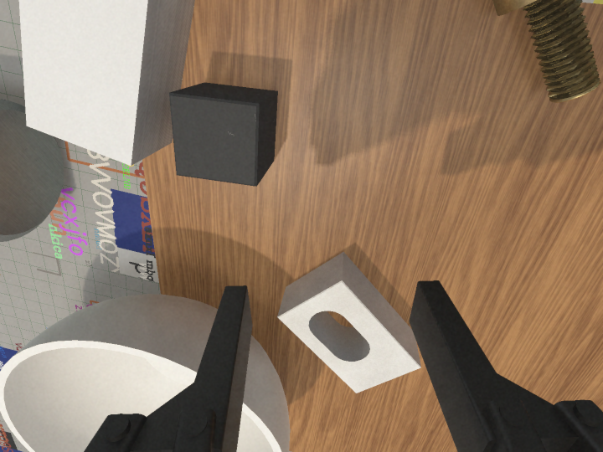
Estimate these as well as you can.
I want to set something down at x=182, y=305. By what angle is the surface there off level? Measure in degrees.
63 deg
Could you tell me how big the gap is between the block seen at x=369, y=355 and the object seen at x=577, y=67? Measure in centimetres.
11.3 cm
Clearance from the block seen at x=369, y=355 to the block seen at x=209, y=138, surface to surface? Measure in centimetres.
6.4 cm
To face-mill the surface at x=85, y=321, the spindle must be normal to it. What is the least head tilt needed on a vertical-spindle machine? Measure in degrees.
84 deg
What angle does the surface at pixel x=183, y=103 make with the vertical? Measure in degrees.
90 deg
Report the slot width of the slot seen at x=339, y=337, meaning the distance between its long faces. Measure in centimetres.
2.2 cm
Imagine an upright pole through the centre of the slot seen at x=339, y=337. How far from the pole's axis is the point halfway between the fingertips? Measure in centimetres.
7.2 cm
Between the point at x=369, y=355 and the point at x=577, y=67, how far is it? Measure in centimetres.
15.8 cm
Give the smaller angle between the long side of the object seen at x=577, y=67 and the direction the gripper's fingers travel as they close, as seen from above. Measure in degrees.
60 deg
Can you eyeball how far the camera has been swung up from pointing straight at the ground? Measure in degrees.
30 deg
